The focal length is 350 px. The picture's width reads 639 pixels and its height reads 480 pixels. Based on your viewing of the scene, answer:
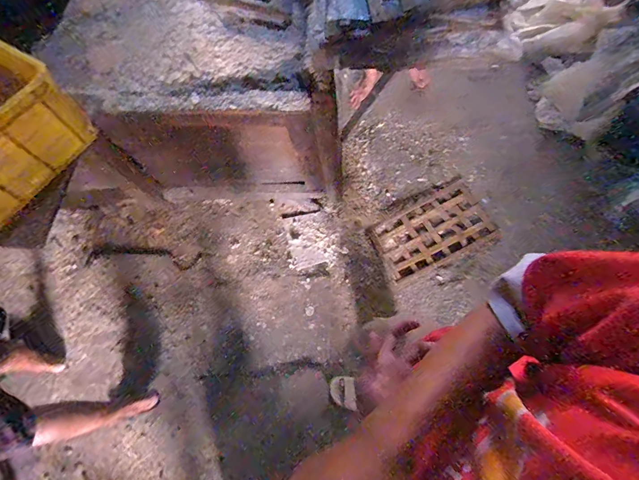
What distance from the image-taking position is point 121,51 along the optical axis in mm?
964

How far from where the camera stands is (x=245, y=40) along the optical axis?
0.944 metres

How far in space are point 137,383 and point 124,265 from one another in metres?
0.492

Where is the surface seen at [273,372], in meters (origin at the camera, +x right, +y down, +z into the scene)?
(-0.182, 0.521, 1.379)

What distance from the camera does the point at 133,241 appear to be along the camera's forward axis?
1549 mm

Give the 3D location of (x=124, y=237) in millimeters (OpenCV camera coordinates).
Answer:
(-860, -9, 1550)

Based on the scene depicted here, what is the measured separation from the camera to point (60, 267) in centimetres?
149.5

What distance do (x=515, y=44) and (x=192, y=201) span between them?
51.60 inches

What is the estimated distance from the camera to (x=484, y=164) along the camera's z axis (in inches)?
63.40

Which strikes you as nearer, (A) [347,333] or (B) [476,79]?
(A) [347,333]

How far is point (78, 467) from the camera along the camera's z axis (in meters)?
1.280

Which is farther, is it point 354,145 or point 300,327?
point 354,145

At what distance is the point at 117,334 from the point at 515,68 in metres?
2.000

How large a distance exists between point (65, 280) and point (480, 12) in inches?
67.60

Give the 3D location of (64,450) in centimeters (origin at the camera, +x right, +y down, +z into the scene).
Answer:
(-92.3, 76.1, 127.2)

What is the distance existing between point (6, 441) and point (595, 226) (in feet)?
6.720

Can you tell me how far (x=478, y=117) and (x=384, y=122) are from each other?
44.6 centimetres

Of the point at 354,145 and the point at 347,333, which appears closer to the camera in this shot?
the point at 347,333

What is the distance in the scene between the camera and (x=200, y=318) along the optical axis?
58.14 inches

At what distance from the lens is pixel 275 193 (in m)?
1.522

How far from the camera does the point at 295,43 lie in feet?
3.201
